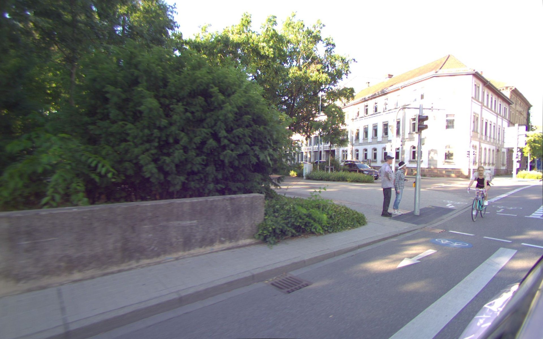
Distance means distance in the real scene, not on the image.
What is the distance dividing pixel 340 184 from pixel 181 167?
1394 cm

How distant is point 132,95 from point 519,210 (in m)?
12.3

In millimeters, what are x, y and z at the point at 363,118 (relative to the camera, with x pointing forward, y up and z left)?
(48712, 7950, -16636)

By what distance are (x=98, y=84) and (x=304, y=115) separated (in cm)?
3145

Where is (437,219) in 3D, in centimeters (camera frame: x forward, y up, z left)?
(816, -150, -493)

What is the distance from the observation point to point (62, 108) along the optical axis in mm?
4789

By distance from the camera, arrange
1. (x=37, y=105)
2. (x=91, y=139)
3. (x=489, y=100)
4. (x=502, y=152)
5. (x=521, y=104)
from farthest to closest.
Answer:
(x=521, y=104)
(x=502, y=152)
(x=489, y=100)
(x=37, y=105)
(x=91, y=139)

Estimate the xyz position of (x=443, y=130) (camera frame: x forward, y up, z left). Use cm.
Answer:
(3377, 416, -2117)

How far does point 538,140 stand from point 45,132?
6035 cm

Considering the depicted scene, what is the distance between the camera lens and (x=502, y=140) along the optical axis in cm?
4422

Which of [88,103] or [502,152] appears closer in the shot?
[88,103]

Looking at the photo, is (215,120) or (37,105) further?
(37,105)

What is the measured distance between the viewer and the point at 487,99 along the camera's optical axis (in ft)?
123

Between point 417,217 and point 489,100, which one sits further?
point 489,100

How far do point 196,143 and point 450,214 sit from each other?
834 cm

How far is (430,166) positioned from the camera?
114 feet

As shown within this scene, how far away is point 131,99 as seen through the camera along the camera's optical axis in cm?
490

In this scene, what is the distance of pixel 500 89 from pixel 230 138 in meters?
50.0

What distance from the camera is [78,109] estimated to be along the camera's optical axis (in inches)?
200

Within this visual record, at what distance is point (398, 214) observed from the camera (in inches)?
338

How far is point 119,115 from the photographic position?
15.4 ft

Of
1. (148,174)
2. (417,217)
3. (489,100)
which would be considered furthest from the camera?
(489,100)

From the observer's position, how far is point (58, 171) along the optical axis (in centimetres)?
407
